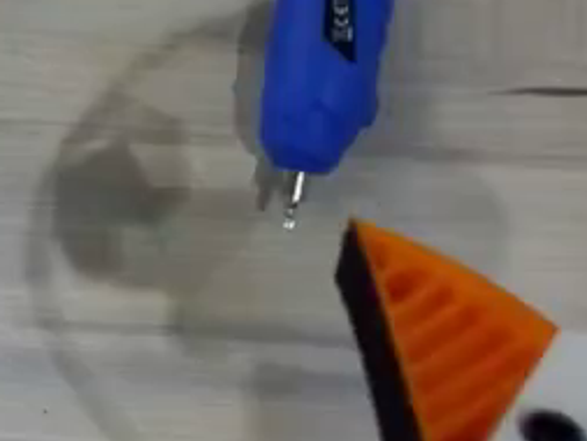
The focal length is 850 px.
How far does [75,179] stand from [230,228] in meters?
0.074

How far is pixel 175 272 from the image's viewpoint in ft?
1.269

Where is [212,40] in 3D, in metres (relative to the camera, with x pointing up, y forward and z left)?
(0.079, 0.374, 0.036)

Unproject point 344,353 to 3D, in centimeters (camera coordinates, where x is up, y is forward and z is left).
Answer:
(-6.1, 40.2, -2.2)

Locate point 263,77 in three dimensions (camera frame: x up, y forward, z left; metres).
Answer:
(0.063, 0.379, 0.014)

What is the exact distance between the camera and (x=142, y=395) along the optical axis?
0.394m

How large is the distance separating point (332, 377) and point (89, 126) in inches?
6.33

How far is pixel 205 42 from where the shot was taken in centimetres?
37.3

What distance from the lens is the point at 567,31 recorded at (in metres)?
0.394

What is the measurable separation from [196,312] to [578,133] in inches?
7.29

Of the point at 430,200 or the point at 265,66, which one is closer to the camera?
the point at 265,66

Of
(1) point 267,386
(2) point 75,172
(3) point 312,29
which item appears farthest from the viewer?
(1) point 267,386

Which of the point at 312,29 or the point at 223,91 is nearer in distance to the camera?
the point at 312,29

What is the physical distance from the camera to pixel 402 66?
0.386 meters

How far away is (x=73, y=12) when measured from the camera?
0.363m

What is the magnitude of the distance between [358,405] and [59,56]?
0.210 meters

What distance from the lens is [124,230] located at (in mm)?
381

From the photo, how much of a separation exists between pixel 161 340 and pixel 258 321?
46 mm

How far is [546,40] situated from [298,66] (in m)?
0.120

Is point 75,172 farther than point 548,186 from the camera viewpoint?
No

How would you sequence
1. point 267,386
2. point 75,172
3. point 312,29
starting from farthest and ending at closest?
point 267,386 → point 75,172 → point 312,29

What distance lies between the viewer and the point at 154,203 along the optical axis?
38.1cm

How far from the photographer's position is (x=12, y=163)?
0.370m
